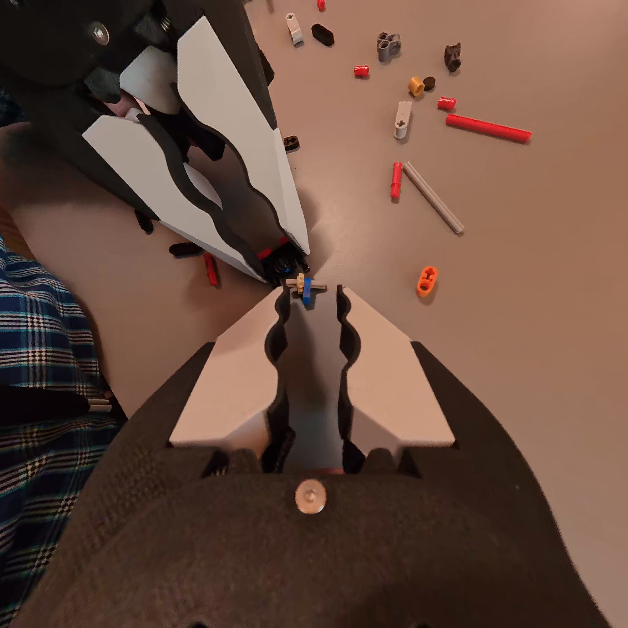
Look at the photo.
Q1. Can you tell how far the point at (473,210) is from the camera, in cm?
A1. 15.0 centimeters.

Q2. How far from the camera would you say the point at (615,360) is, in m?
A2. 0.120 meters.

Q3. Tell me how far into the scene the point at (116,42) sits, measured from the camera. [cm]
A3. 9.5 centimeters.

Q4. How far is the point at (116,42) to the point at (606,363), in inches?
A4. 9.4 inches.

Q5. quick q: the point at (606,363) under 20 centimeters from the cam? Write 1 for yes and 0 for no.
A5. 1

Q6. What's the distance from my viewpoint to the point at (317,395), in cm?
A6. 14.6 centimeters.

